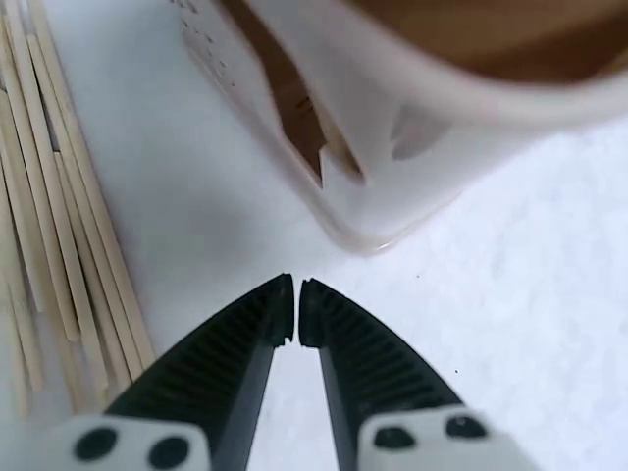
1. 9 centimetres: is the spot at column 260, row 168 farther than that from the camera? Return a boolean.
true
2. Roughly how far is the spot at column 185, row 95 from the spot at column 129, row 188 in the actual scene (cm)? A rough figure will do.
5 centimetres
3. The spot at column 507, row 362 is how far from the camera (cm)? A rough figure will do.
18 centimetres
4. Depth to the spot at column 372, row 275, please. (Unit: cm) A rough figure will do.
19 centimetres
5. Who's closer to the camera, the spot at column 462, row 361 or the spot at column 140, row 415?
the spot at column 140, row 415
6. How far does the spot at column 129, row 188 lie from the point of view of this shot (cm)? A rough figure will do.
19 centimetres
